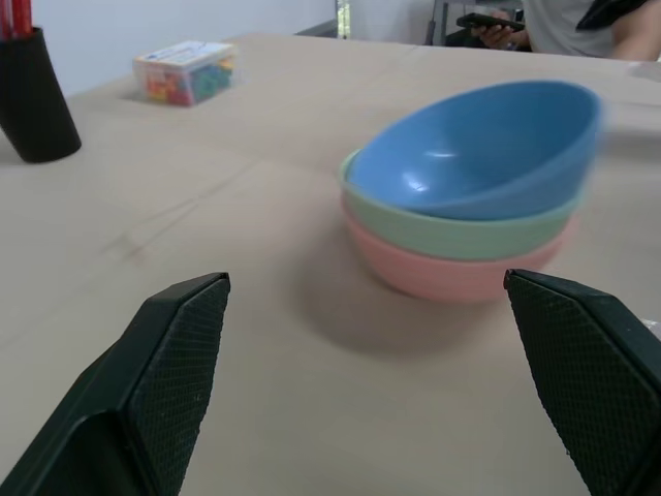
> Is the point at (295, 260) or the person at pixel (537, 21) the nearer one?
The point at (295, 260)
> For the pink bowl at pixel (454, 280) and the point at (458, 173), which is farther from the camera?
The point at (458, 173)
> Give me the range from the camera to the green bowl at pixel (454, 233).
19.2 cm
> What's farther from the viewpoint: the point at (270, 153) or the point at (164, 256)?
The point at (270, 153)
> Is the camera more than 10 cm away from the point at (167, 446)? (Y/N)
N
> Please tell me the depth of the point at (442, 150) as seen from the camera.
28.6 cm
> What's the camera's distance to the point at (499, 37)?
105.4 cm
